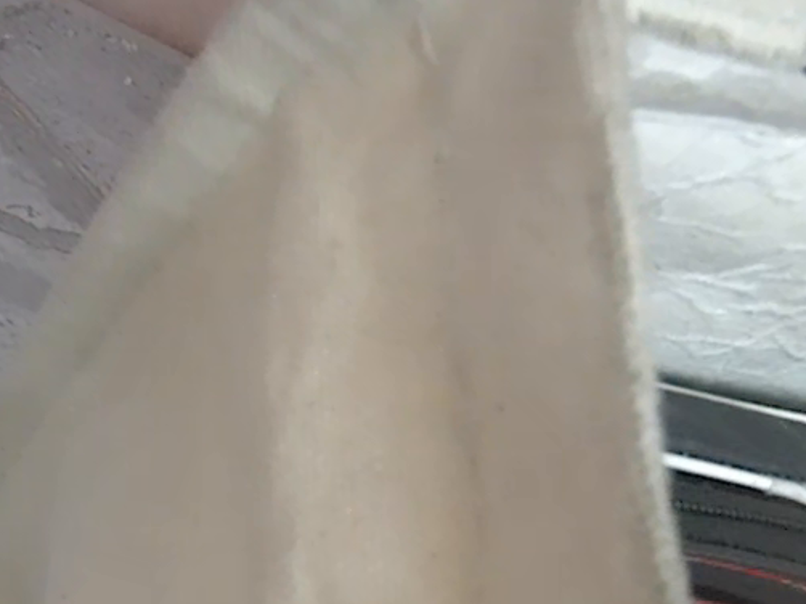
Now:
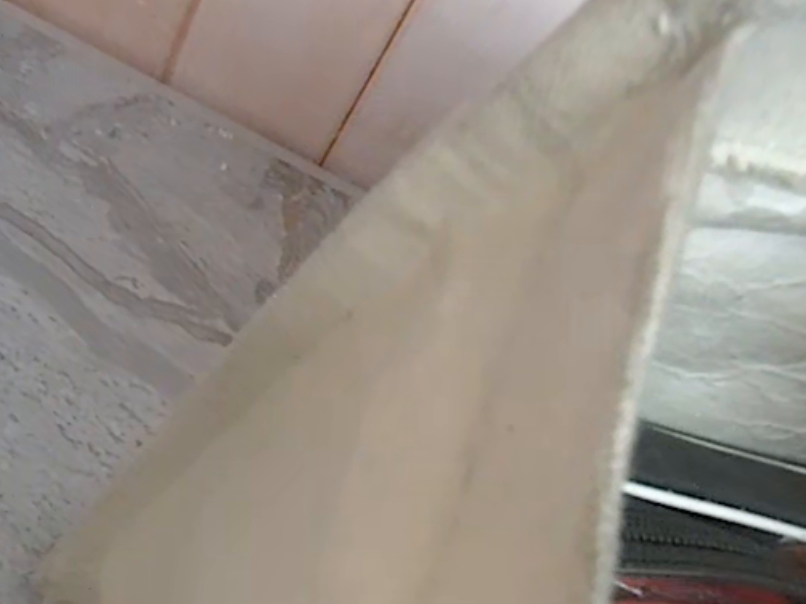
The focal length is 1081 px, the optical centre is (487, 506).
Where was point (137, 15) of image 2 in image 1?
out of view
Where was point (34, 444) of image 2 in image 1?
out of view
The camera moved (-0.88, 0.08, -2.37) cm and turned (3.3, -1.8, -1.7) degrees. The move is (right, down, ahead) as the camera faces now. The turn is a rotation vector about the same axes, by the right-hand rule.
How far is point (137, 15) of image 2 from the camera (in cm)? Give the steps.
In image 1: out of view, so can't triangulate
Depth by eye ≈ 41.6 cm
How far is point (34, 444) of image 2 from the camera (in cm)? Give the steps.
In image 1: out of view, so can't triangulate
Depth by eye ≈ 32.4 cm
